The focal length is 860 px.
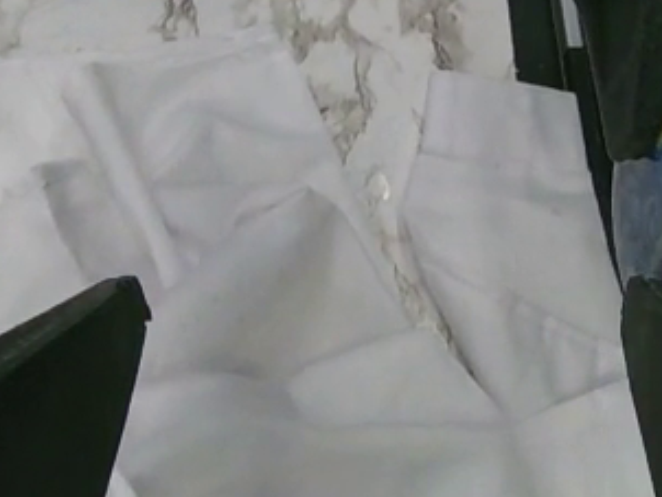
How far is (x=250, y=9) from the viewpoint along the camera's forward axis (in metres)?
0.510

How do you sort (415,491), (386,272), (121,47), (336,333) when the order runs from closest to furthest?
(415,491) < (336,333) < (386,272) < (121,47)

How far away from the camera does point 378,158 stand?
1.600 feet

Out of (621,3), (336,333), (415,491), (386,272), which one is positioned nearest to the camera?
(621,3)

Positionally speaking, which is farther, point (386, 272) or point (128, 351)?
point (386, 272)

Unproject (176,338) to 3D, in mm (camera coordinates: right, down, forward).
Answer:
(-65, 38, 378)

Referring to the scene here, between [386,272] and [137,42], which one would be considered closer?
[386,272]

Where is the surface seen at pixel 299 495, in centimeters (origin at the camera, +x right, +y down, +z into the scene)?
(-1.1, 8.7, 31.3)

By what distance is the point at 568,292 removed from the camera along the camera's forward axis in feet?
1.520

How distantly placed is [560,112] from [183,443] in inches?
12.40

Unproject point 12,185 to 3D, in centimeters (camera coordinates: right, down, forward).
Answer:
(-16.6, -3.4, 46.5)

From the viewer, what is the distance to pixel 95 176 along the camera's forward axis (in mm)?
419

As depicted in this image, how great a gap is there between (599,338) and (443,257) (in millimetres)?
95

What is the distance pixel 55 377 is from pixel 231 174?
0.345 meters

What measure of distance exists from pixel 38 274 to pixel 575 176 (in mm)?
294

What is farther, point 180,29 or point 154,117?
point 180,29

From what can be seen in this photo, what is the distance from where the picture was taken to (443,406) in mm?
415

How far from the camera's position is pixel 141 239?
0.425 m

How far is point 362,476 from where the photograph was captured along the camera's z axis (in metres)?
0.341

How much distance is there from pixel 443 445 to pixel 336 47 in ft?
0.822

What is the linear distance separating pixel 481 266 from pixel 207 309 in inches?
6.20

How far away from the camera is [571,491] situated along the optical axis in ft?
1.387

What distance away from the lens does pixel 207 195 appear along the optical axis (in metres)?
0.439
